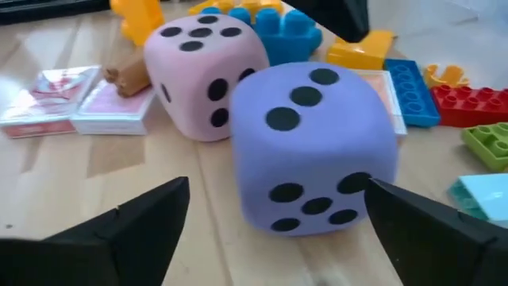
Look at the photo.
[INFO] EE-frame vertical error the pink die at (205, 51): Up: 2.1 inches.
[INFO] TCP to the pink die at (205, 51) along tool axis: 3.5 inches.
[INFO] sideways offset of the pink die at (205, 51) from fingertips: Left: 1.7 inches.
